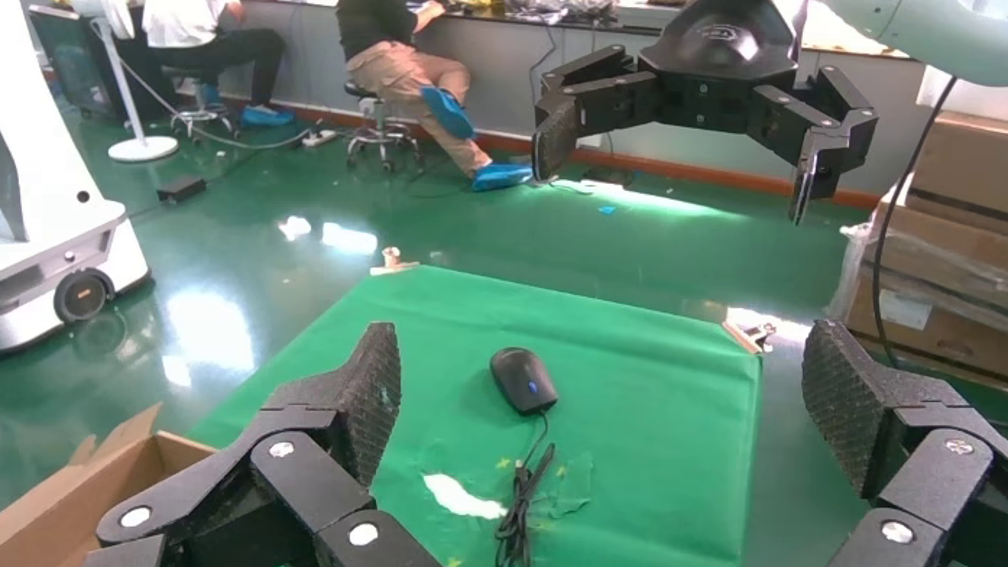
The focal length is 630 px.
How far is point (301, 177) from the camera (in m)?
2.751
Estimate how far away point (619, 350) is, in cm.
81.7
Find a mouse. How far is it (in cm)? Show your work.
Location: (525, 381)
Endpoints: (500, 391), (545, 369)
Size in pixels = sqrt((545 - 500)^2 + (391 - 369)^2) = 50 px
True size: about 5.8 cm
Depth = focal length * true size / size in pixels = 630 * 5.8 / 50 = 73.1 cm
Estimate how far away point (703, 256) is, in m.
2.323
